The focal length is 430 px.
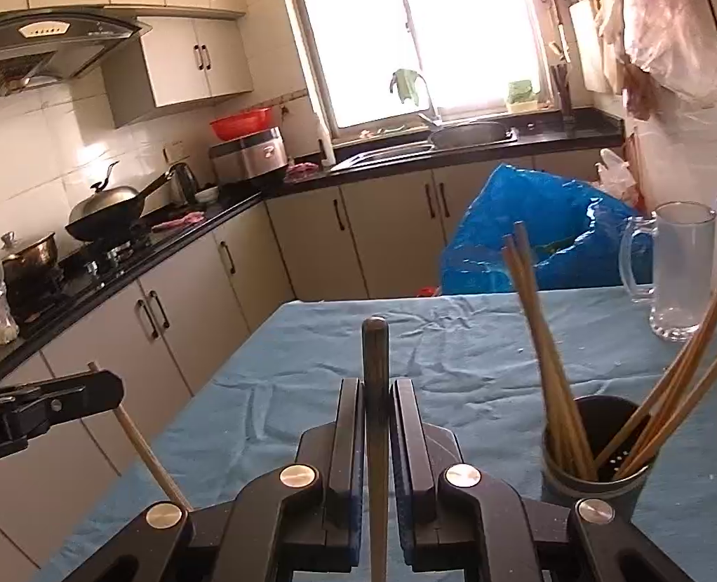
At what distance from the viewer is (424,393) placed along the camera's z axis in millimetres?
469

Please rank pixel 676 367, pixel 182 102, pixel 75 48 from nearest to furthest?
1. pixel 676 367
2. pixel 75 48
3. pixel 182 102

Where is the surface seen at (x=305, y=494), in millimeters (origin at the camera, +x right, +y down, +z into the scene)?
(-10, 38, 74)

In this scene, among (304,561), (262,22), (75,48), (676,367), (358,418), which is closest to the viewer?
(304,561)

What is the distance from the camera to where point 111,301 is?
1.064 m

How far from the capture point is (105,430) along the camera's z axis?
3.271ft

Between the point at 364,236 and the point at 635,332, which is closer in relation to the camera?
the point at 635,332

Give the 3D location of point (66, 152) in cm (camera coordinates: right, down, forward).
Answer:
(-118.8, -55.0, 138.5)

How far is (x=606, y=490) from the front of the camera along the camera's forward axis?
0.660 ft

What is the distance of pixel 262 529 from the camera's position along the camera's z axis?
64 millimetres

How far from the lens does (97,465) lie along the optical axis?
3.118 feet

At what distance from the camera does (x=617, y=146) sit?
3.922ft

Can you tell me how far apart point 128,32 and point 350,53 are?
1177 millimetres

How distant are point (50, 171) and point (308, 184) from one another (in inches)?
42.06

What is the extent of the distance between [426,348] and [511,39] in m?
1.793

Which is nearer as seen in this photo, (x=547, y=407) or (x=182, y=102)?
(x=547, y=407)

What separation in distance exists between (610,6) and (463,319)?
0.825m

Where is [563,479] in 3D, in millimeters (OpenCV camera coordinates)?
(122, 113, 219)

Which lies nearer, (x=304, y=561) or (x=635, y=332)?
(x=304, y=561)

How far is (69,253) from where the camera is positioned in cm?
142.7

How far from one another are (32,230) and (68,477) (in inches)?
36.64

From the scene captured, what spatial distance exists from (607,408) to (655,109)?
3.093 feet

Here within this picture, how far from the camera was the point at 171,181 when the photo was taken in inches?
75.04
